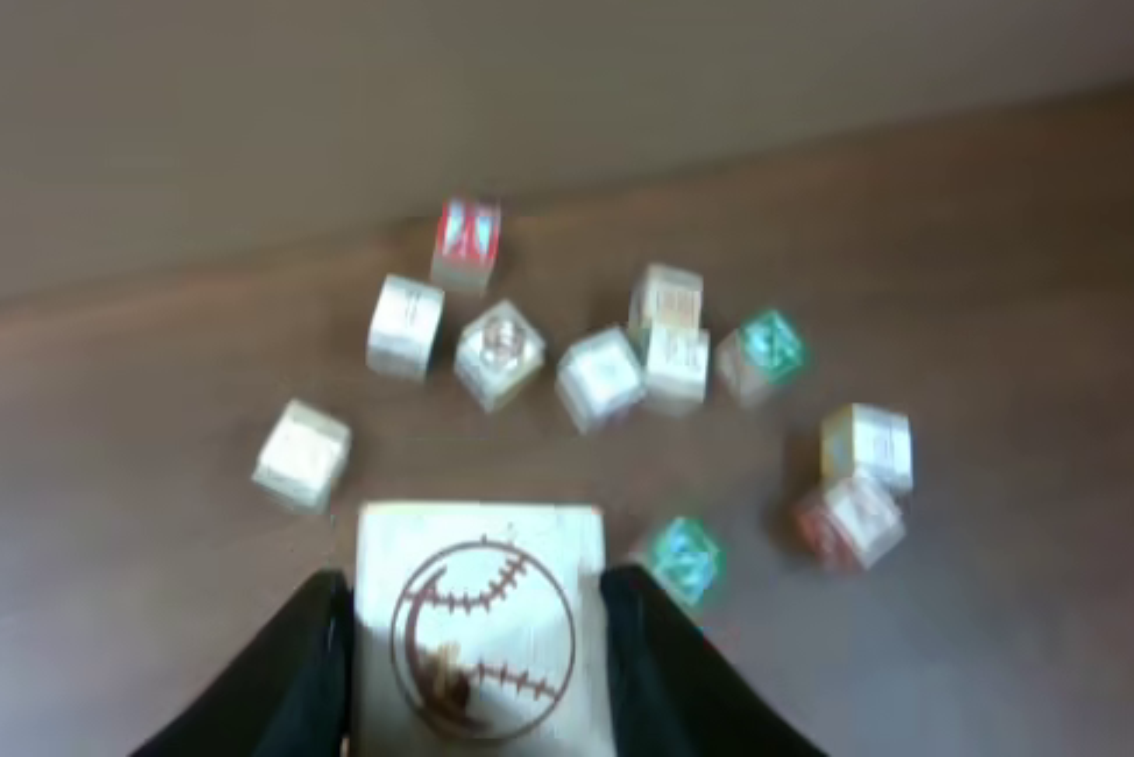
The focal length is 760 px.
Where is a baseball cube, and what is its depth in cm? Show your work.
Position in the image: (410, 303)
Opposite edges: (391, 373), (415, 283)
Apparent size = sqrt((415 - 391)^2 + (373 - 283)^2) = 93 px
Real size ≈ 4.6 cm
Depth = focal length * real size / apparent size = 760 * 4.6 / 93 = 37.6 cm
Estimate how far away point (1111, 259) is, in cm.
47.7
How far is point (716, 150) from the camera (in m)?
0.450
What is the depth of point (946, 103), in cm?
49.1
